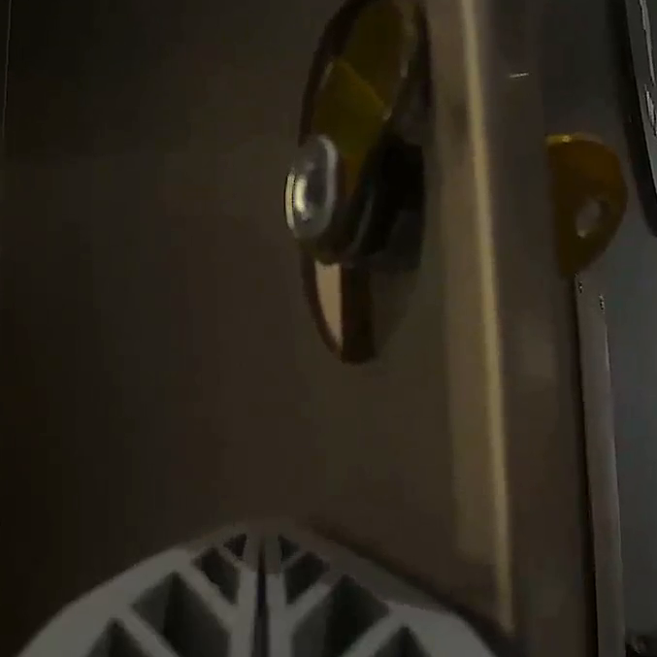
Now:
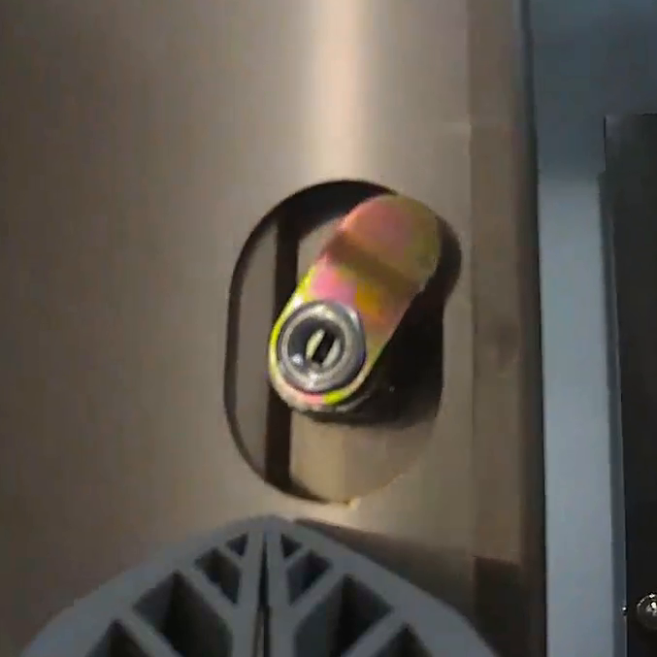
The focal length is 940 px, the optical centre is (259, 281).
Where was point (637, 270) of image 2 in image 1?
out of view
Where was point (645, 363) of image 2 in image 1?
out of view
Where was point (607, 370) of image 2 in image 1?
out of view
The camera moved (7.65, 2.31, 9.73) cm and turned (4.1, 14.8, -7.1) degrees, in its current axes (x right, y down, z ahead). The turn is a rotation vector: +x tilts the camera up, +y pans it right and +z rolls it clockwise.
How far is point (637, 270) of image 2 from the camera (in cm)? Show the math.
Match in image 1: out of view, so can't triangulate
Estimated depth ~ 271.7 cm
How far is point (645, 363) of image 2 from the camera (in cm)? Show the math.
Match in image 1: out of view, so can't triangulate
Estimated depth ~ 265.9 cm
